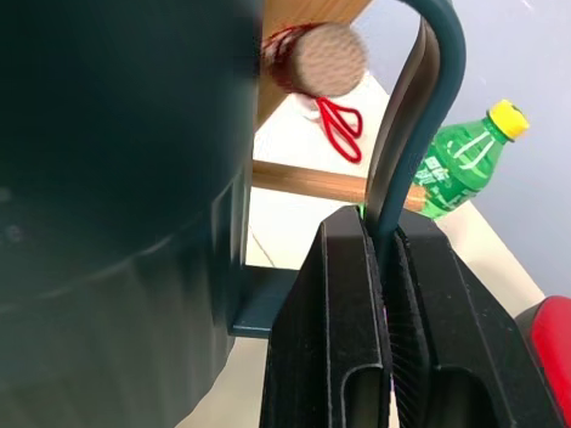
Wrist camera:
Along the viewing direction, how far away is the thin handle at x=414, y=83, in cm? Digits only.
7.0
From this vantage point, how far off is pixel x=67, y=304, in cm? Digits only.
7.0
What's the range from the camera to pixel x=118, y=337, in cm? Digits only.
7.9
